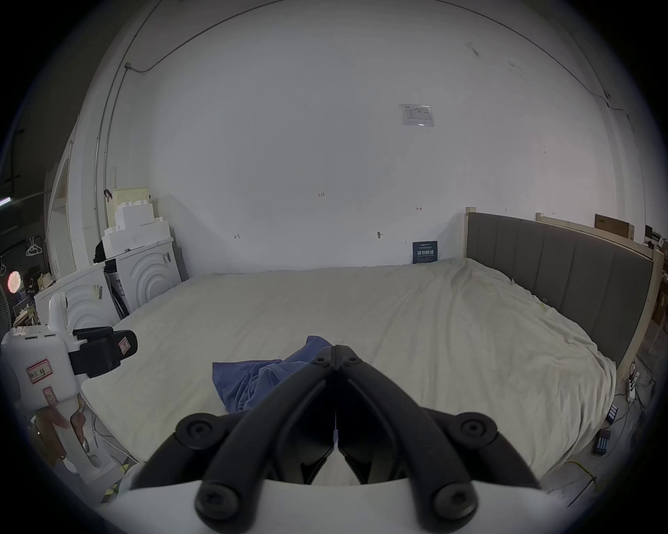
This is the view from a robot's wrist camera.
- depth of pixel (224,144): 110.5 centimeters.
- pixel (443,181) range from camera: 107.2 centimeters.
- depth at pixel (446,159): 102.3 centimeters.
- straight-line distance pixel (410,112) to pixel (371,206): 70.8 centimeters.
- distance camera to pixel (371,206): 117.1 centimeters.
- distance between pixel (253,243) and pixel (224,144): 77.5 centimeters.
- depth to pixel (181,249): 138.5 centimeters.
